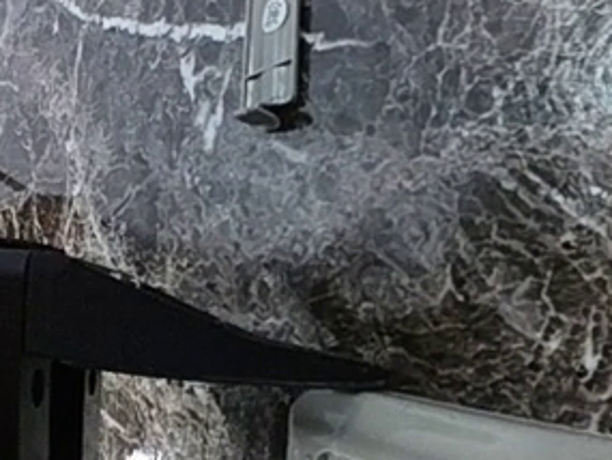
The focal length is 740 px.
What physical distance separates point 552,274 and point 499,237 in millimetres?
16

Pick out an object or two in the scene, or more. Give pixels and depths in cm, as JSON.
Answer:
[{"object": "small grey ribbed cover", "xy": [271, 31], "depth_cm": 21.8}]

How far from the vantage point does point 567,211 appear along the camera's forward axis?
5.54 inches

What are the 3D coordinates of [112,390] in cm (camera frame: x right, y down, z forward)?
(-7.5, 6.0, 27.2)

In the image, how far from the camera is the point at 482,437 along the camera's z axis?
0.124 meters

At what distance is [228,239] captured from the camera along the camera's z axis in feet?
0.734

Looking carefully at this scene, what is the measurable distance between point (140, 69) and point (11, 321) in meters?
0.172

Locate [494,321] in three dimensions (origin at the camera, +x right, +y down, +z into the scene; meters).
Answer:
(0.040, 0.019, 0.151)

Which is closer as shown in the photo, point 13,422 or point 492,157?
point 13,422

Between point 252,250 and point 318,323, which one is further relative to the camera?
point 252,250

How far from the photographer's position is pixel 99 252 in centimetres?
29.0

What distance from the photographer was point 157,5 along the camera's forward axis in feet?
0.922

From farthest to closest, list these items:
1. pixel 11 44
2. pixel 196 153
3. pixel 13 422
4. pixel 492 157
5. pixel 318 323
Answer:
pixel 11 44 → pixel 196 153 → pixel 318 323 → pixel 492 157 → pixel 13 422

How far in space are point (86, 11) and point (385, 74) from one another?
8.29 inches

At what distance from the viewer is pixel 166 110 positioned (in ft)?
0.861

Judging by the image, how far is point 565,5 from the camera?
5.75 inches

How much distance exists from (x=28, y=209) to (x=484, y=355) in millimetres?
276

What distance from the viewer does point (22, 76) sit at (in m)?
0.395
